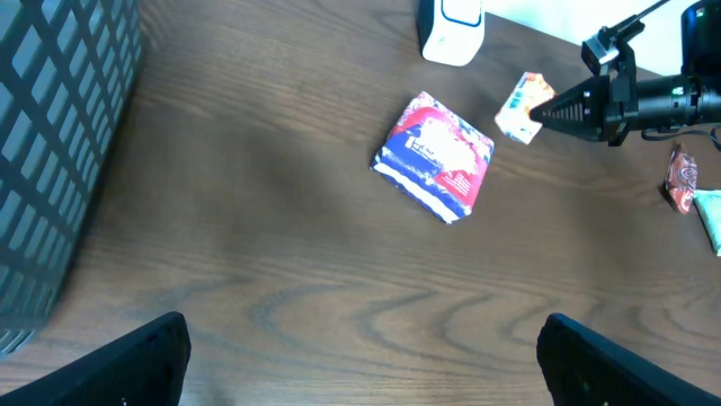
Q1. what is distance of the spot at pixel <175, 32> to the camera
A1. 44.2 cm.

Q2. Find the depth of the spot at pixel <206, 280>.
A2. 36.4 cm.

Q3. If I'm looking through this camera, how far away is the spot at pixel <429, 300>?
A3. 44.4 cm.

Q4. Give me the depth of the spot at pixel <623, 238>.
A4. 61.0 cm.

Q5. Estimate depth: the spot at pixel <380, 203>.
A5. 46.4 cm.

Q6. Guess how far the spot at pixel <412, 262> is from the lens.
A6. 45.3 cm.

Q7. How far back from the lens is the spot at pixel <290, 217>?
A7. 41.6 cm.

